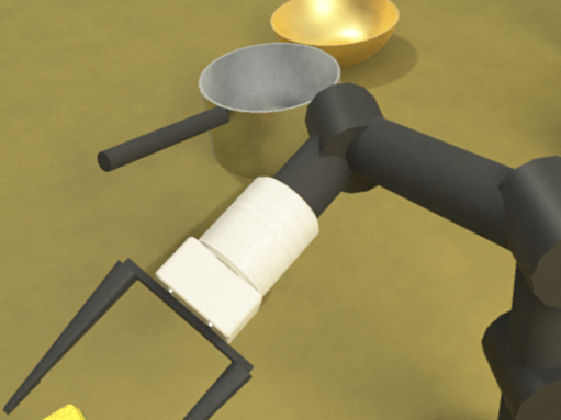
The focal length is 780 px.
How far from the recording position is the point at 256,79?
102.3 centimetres

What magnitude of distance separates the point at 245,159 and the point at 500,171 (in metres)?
0.50

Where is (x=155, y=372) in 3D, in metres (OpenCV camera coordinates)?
(-0.114, 0.147, 0.709)

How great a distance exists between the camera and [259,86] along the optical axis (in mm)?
1030

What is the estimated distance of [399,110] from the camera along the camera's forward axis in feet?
3.36

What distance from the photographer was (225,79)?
1.00 metres

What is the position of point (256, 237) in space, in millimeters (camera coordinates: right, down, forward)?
(-16, 18, 512)

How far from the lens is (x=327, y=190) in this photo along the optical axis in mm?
543

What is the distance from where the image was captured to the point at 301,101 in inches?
40.83

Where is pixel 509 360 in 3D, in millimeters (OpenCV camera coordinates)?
(143, 94, 482)

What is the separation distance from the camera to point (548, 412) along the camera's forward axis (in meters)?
0.47

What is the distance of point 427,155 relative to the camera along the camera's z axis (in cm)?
48.5

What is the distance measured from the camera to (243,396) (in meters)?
0.68
